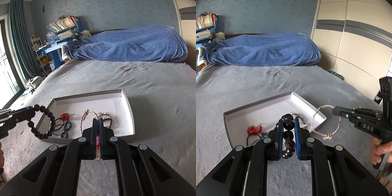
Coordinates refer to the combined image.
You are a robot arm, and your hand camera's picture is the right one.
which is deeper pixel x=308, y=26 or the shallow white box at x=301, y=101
Pixel x=308, y=26
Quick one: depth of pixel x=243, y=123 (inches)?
Around 10.2 in
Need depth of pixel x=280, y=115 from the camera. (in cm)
Around 32.0 cm
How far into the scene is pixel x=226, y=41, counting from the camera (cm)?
Around 76.9 cm
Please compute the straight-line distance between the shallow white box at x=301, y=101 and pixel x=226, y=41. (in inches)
Around 47.4 in
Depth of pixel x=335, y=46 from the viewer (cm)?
Around 135.3 cm
